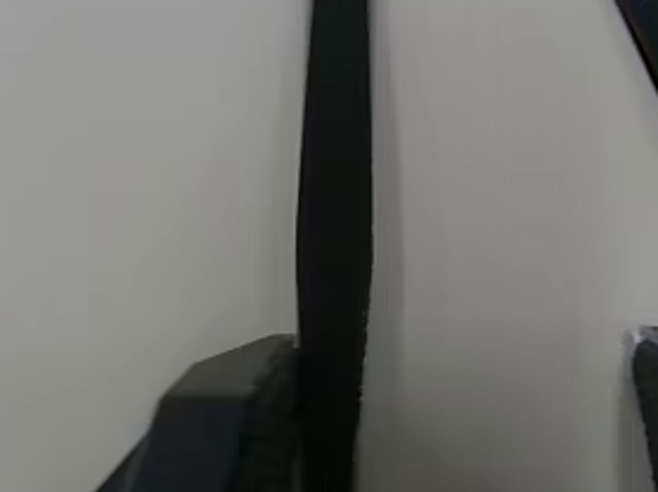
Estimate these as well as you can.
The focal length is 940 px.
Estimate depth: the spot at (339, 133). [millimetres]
The depth is 114 mm.
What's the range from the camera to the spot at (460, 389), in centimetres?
Close to 9.9 cm.
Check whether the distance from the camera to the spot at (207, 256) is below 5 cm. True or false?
False.
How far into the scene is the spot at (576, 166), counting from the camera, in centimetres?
The camera is 11.2 cm from the spot at (576, 166).
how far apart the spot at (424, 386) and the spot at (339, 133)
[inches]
approx 1.3 in
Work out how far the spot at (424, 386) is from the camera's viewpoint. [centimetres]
Roughly 9.9 cm.
